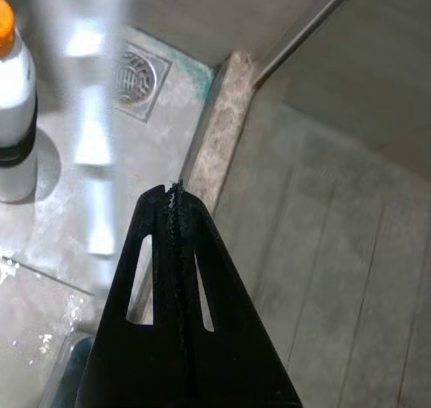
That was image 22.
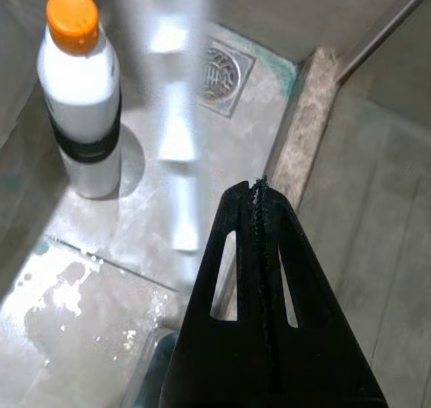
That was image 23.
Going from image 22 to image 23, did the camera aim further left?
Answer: yes
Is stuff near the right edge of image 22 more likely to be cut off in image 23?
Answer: yes
